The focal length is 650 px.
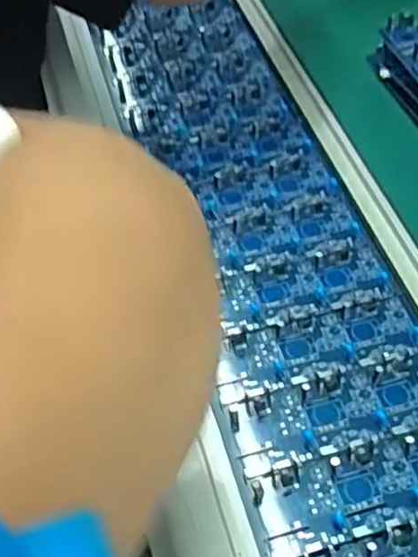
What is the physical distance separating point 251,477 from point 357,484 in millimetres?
57

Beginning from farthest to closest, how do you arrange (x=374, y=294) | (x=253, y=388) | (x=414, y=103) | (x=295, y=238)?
(x=414, y=103) > (x=295, y=238) > (x=374, y=294) > (x=253, y=388)

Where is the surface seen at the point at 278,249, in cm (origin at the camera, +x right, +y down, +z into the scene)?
(4.8, -1.7, 45.1)

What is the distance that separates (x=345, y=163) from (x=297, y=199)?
0.180 feet

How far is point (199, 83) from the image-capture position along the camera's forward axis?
0.596 meters

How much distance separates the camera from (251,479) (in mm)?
330

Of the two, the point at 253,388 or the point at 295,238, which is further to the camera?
the point at 295,238

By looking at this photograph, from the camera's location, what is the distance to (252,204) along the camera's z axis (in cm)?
48.5

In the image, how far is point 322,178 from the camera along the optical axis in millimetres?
497

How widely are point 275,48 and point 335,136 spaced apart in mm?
115

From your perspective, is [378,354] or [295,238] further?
[295,238]

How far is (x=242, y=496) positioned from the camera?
325 millimetres

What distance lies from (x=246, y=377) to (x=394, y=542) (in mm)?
129

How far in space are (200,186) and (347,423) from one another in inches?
8.90

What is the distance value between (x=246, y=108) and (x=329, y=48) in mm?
97

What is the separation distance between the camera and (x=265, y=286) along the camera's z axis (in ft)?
1.403

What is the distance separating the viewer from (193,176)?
0.509 m

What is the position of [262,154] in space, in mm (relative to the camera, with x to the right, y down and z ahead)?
(43, -90, 522)

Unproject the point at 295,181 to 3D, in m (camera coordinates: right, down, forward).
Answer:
(0.065, -0.067, 0.498)

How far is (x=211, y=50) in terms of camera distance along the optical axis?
627 mm

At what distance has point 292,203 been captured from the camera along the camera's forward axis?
0.480 meters

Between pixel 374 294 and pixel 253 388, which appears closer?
pixel 253 388

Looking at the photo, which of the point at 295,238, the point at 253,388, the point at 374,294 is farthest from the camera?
the point at 295,238
